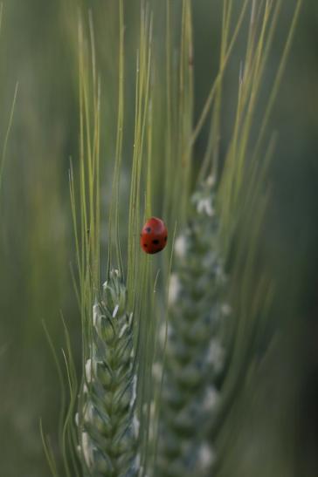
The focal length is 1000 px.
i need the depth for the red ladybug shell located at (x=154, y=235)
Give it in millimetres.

About 202 millimetres from the camera.

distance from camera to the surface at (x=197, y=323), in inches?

Maybe 9.6 inches.

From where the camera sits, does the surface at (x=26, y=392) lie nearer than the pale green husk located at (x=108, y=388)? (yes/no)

No.

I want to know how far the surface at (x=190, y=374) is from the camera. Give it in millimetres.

246 millimetres.

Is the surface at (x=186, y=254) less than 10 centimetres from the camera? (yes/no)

No.

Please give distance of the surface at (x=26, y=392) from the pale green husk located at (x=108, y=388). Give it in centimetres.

The distance is about 5.4 centimetres.

